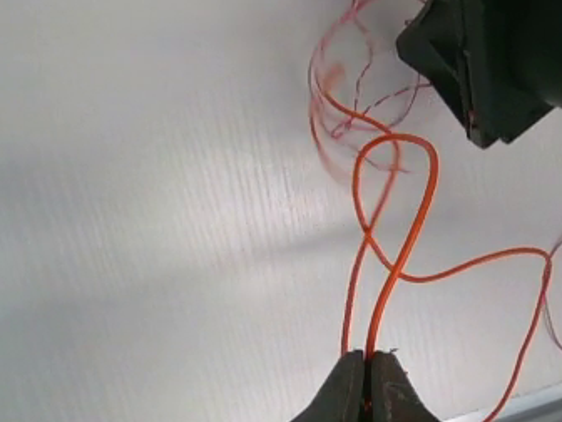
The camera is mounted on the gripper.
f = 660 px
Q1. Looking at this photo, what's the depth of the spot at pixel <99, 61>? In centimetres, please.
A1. ~33.7 cm

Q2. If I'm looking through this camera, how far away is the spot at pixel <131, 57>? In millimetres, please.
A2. ~340 mm

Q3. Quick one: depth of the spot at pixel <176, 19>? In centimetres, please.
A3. ~34.5 cm

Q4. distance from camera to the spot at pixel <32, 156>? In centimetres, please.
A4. ~33.1 cm

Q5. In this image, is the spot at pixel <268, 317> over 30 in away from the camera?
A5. no

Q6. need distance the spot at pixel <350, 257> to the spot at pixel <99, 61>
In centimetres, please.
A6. ~15.7 cm

